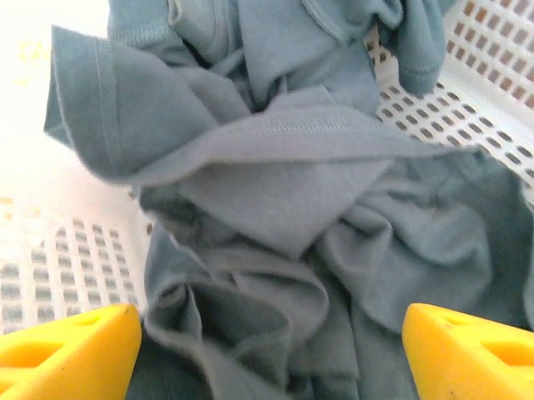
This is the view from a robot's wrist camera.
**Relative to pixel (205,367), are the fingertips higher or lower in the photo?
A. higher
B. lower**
A

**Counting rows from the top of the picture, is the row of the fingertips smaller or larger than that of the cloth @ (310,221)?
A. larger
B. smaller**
A

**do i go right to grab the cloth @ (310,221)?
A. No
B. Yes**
B

